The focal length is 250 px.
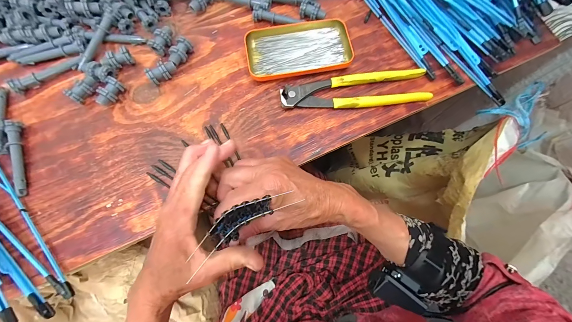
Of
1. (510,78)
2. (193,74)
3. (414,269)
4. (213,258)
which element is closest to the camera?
(213,258)

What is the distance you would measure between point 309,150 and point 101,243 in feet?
0.899

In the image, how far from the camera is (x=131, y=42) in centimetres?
37.0

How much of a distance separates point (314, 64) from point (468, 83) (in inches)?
8.64

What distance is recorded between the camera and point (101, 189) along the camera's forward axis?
31.6 cm

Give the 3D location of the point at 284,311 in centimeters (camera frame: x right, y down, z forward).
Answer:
(-0.2, 26.2, 44.1)

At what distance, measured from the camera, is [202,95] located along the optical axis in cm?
34.9

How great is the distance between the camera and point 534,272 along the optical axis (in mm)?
389

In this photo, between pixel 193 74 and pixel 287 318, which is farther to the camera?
pixel 287 318

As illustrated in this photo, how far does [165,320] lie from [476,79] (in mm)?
494

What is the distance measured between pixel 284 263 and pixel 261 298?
0.245 ft

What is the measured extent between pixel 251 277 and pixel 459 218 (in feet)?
1.218

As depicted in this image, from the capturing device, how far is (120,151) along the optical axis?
32.9cm

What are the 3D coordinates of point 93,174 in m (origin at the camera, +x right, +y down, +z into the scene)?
(-0.244, 0.017, 0.320)

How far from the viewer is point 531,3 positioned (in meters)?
0.324

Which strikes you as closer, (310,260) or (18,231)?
(18,231)

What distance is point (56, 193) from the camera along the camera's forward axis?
1.021 feet

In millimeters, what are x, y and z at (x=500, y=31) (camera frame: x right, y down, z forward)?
(282, -170, 333)

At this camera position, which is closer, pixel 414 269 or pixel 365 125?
pixel 414 269

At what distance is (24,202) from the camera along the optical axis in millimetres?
309

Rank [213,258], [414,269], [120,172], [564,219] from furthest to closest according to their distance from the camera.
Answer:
1. [564,219]
2. [120,172]
3. [414,269]
4. [213,258]

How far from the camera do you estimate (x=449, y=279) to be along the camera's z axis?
27.9 cm

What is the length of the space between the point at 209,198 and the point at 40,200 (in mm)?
207
